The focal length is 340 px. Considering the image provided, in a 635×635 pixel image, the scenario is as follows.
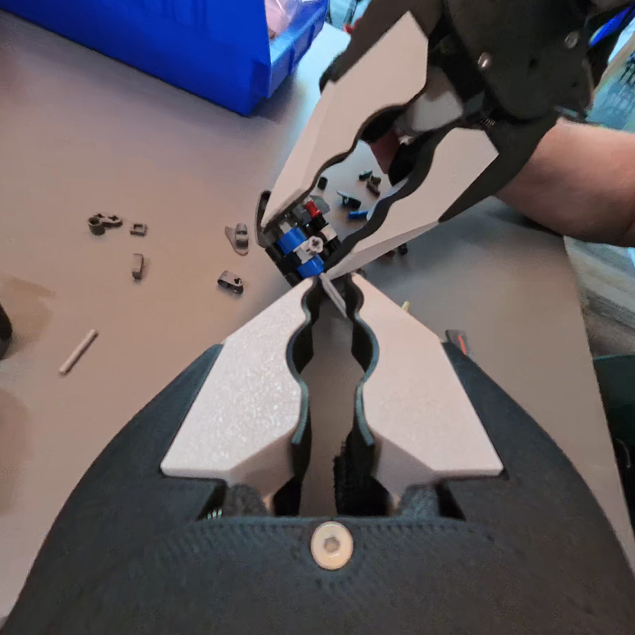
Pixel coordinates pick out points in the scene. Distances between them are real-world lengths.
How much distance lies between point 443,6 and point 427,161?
0.057 metres

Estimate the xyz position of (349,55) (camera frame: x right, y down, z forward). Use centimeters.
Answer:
(1.3, -10.4, 13.1)

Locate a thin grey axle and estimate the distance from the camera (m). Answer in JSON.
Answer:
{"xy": [333, 296], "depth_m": 0.164}

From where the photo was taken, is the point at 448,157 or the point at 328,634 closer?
the point at 328,634

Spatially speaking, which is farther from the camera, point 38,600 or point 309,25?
point 309,25

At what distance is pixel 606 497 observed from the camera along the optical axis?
206 millimetres

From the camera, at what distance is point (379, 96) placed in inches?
5.37

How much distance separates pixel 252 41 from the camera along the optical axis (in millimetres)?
250

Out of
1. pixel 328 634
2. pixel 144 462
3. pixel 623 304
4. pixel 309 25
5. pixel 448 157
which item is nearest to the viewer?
pixel 328 634

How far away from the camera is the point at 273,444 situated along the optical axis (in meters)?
0.068

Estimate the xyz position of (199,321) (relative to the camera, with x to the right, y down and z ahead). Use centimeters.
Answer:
(-6.6, 0.2, 19.4)

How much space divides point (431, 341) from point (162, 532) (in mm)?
74

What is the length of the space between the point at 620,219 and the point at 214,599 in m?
0.426

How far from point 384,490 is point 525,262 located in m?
0.263

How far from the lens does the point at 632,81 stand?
3201 mm

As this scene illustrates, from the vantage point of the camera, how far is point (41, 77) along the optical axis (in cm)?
26.1

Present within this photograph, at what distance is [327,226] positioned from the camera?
17.1 cm

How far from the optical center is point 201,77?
285 millimetres
